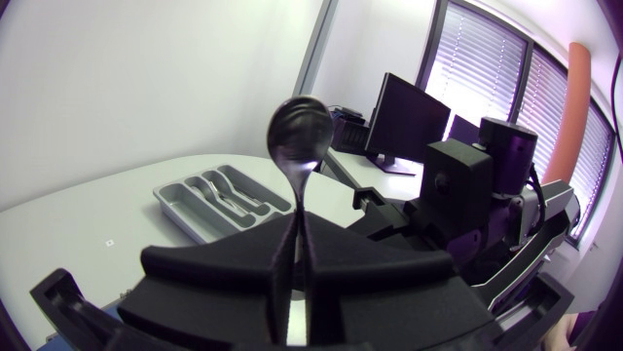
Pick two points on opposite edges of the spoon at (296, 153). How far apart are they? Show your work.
Actual size ≈ 2.4 cm
Endpoints: (268, 143), (318, 162)
Size in pixels = √((318 − 268)² + (162 − 143)²) = 53 px
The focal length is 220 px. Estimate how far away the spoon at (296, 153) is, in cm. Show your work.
Depth = focal length × actual size / size in pixels = 220 × 2.4 / 53 = 10.0 cm
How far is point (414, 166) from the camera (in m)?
1.599
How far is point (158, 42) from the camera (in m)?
0.480
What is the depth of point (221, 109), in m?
0.848
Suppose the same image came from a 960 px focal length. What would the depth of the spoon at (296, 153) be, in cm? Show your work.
Depth = focal length × actual size / size in pixels = 960 × 2.4 / 53 = 43.5 cm
